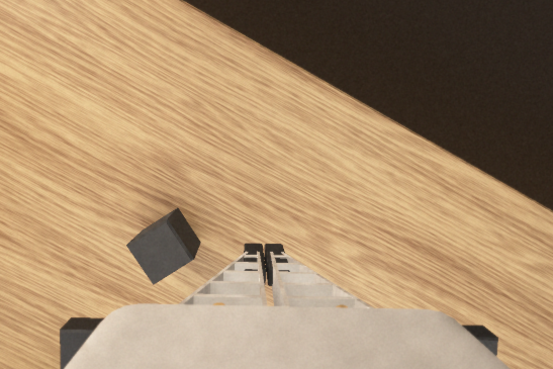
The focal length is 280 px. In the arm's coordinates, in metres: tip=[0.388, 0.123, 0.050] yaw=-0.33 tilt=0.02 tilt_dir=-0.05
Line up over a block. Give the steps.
Block: pixel (165, 246)
Where the gripper would land: (258, 224)
Offset right in the image ≈ -0.060 m
Offset up in the image ≈ -0.005 m
Image right, in the arm's axes = (cos(yaw), sin(yaw)) = (cos(-0.33), sin(-0.33)) = (0.946, -0.324)
Image up, in the arm's axes = (-sin(yaw), cos(yaw)) = (0.324, 0.946)
Move = offset right × image right + offset up × image up = -0.060 × (0.946, -0.324) + (-0.005) × (0.324, 0.946) = (-0.058, 0.015) m
Target = tip + move = (0.388, 0.123) + (-0.058, 0.015) = (0.330, 0.138) m
Distance to move = √((-0.058)² + 0.015²) = 0.060 m
Lined up to begin with (within 0.02 m)? 0.060 ≥ 0.02, so no
